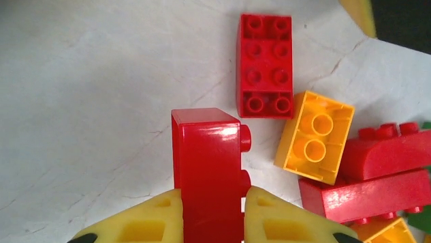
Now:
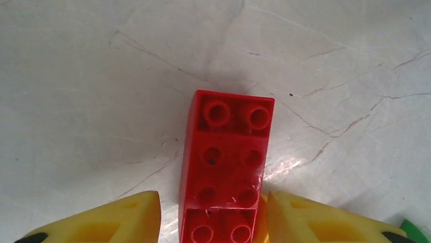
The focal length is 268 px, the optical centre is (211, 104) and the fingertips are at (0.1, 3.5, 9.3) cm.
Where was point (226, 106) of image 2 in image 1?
[260, 21]
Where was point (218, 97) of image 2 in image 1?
[255, 17]
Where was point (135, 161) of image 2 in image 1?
[204, 76]
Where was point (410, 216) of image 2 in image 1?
[430, 118]
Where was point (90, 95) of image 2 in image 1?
[174, 35]
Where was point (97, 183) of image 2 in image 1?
[180, 92]
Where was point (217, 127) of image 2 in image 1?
[256, 35]
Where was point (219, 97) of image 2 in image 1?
[255, 16]
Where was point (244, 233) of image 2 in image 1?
[285, 105]
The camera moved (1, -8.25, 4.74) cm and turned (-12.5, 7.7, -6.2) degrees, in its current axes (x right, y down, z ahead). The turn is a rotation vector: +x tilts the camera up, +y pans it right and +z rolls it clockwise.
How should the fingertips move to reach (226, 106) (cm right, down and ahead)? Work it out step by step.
In image 1: (260, 21)
Lens distortion: small
Without the rotation = (260, 21) rotated by (12.5, -7.7, 6.2) degrees = (239, -42)
Parallax in y = -42 - 106 = -148 px
Pixels from centre = -42 - 104 = -146 px
Depth = (focal length × move down - pixels from centre × move ahead) / parallax = (268 × (-8.25) - (-146) × 4.74) / (-148) = (-2211 - (-692.04)) / (-148) = -1518.96 / (-148) = 10.3 cm
Right of the camera = (x - centre x) × depth / focal length = (226 - 211) × 10.3 / 268 = 0.6 cm
Down from the camera = (y - centre y) × depth / focal length = (106 - 104) × 10.3 / 268 = 0.1 cm
Offset = (right, down, depth) - fingertips = (0.6, 0.1, 10.3) - (0.1, 3.5, 9.3) = (0.5, -3.4, 1.0) cm
Between the fingers? no
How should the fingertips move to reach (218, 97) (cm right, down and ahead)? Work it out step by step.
In image 1: (255, 17)
Lens distortion: small
Without the rotation = (255, 17) rotated by (12.5, -7.7, 6.2) degrees = (234, -48)
Parallax in y = -48 - 97 = -145 px
Pixels from centre = -48 - 104 = -152 px
Depth = (focal length × move down - pixels from centre × move ahead) / parallax = (268 × (-8.25) - (-152) × 4.74) / (-145) = (-2211 - (-720.48)) / (-145) = -1490.52 / (-145) = 10.3 cm
Right of the camera = (x - centre x) × depth / focal length = (218 - 211) × 10.3 / 268 = 0.3 cm
Down from the camera = (y - centre y) × depth / focal length = (97 - 104) × 10.3 / 268 = -0.3 cm
Offset = (right, down, depth) - fingertips = (0.3, -0.3, 10.3) - (0.1, 3.5, 9.3) = (0.2, -3.8, 1.0) cm
Between the fingers? no
